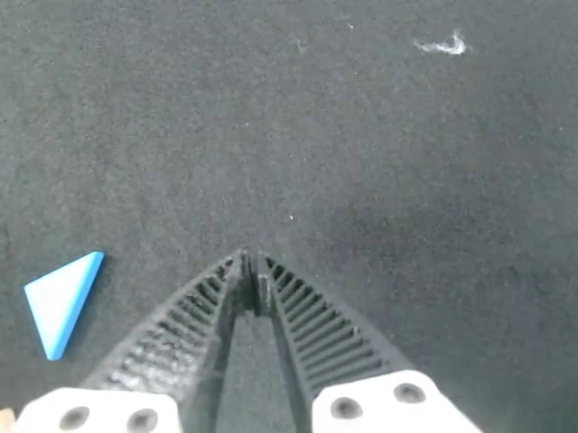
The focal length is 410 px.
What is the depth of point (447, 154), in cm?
18.3
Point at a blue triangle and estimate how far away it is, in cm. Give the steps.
Position in the image: (62, 301)
Edge pixels: (27, 285), (81, 308)
Size in the image = sqrt((81 - 27)**2 + (308 - 285)**2) = 59 px
Real size ~ 2.5 cm
Distance = focal length * real size / size in the image = 410 * 2.5 / 59 = 17.4 cm
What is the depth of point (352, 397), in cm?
7.8
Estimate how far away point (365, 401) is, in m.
0.08
